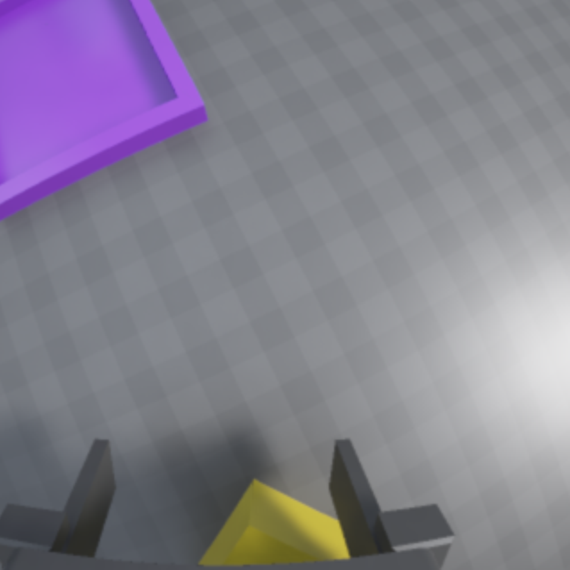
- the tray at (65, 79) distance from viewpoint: 16.9 centimetres
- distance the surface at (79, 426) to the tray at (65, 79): 14.6 centimetres
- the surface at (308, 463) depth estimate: 15.3 centimetres
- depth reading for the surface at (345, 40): 18.0 centimetres
